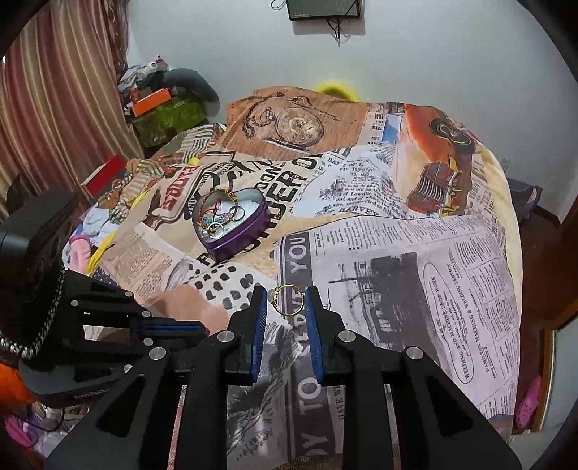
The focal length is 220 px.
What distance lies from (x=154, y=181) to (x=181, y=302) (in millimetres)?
776

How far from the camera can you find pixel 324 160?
1.163 ft

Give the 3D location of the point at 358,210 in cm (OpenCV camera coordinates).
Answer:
(8.6, -3.2, 23.8)

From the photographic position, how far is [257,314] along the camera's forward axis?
0.304 feet

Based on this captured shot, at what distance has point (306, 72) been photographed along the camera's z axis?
1.085 meters

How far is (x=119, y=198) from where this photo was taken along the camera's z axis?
2.389ft

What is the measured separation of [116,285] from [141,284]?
0.175ft

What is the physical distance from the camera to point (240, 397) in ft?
0.398

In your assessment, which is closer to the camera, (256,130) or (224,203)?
(224,203)

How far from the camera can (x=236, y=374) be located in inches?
2.53

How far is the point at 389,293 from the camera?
184mm

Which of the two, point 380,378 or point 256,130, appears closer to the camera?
point 380,378

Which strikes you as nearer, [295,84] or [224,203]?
[224,203]

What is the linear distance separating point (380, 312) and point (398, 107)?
2.261ft

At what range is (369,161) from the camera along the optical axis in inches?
13.47

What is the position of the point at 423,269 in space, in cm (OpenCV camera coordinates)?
(14.7, 3.1, 19.6)

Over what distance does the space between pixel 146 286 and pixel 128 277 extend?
3.9 centimetres

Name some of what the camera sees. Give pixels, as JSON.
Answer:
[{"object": "gold ring", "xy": [288, 300]}]
